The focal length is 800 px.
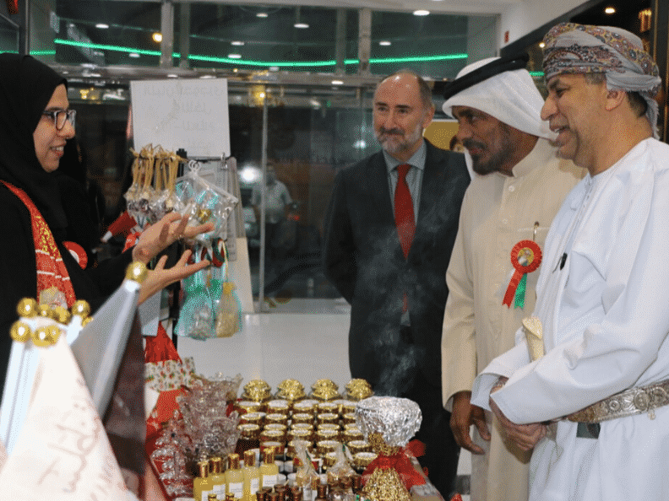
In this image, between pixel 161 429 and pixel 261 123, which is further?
pixel 261 123

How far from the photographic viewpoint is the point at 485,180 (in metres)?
2.74

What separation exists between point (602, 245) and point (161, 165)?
1.40 metres

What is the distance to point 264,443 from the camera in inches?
80.9

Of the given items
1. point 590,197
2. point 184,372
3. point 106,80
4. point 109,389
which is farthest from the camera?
point 106,80

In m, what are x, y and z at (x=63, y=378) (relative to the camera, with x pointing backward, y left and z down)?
(-0.86, 0.29, 0.14)

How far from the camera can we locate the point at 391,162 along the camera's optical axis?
10.3 feet

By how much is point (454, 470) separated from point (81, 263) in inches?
66.3

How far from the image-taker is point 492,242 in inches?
103

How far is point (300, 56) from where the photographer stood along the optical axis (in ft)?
33.5

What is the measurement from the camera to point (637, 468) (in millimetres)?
1699

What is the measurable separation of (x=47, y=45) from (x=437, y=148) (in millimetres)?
7994

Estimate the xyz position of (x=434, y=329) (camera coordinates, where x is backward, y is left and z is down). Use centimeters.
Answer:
(-299, -37, 29)

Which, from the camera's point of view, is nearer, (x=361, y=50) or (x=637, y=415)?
(x=637, y=415)

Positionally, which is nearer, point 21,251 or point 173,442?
point 21,251

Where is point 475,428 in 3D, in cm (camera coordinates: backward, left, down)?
(-293, -52, 65)

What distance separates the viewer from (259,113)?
10030 mm

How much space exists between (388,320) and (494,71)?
3.26ft

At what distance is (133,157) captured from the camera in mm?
2673

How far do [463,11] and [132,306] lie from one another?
9936 mm

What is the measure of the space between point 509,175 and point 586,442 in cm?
113

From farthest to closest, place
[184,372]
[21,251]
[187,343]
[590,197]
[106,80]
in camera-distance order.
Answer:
[106,80], [187,343], [184,372], [590,197], [21,251]

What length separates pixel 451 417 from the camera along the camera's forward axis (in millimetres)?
2713
